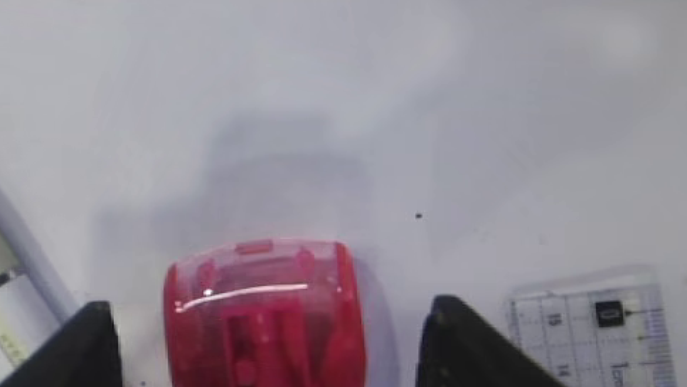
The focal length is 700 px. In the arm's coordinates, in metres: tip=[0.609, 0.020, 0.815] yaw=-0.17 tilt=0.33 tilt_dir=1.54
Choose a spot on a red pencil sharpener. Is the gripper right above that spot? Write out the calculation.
Red pencil sharpener: pixel (268, 347)
Going straight down, the gripper lands at: (266, 303)
Error right in the picture ≈ 0.001 m
Error up in the picture ≈ -0.009 m
Picture right, in the arm's axes = (cos(yaw), sin(yaw)) = (cos(-0.17), sin(-0.17)) = (0.986, -0.169)
Picture up, in the arm's axes = (-sin(yaw), cos(yaw)) = (0.169, 0.986)
Move = error right × picture right + error up × picture up = 0.001 × (0.986, -0.169) + (-0.009) × (0.169, 0.986) = (-0.001, -0.009) m
New position = tip + move = (0.609, 0.020) + (-0.001, -0.009) = (0.608, 0.011) m
Distance to move = √((-0.001)² + (-0.009)²) = 0.009 m
Lined up (within 0.02 m)? 0.009 < 0.02, so yes
